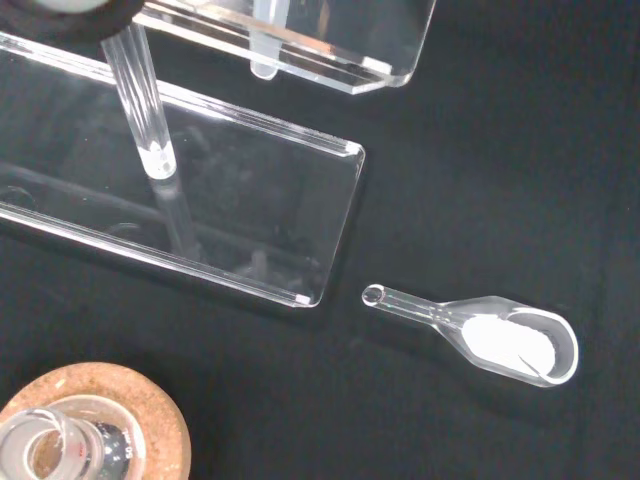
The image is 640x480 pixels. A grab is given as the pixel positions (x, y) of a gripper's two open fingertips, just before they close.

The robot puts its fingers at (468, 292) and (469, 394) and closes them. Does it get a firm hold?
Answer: No

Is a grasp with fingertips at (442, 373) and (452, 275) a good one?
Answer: No

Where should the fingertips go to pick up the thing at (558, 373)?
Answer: [[489, 374], [517, 287]]

